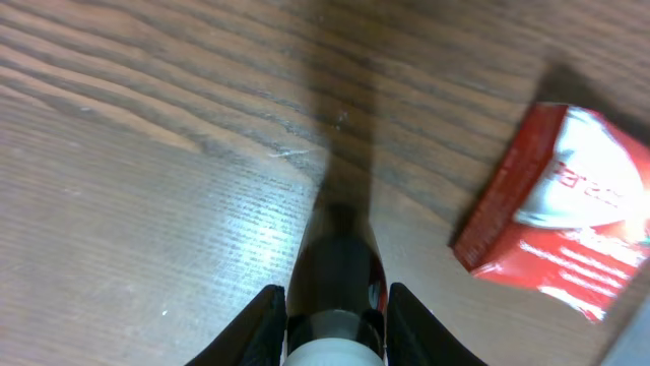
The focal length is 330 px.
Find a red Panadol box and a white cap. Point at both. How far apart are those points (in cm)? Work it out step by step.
Red Panadol box: at (554, 239), depth ≈ 14.1 cm
White cap: at (328, 351), depth ≈ 6.9 cm
Offset in the image plane ≈ 9.8 cm
Depth offset = 14.1 - 6.9 = 7.2 cm
Total distance = √(offset in the image plane² + depth offset²) = √(9.8² + 7.2²) = 12.2 cm
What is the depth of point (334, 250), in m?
0.105
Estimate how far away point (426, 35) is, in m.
0.154
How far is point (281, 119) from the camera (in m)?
0.165
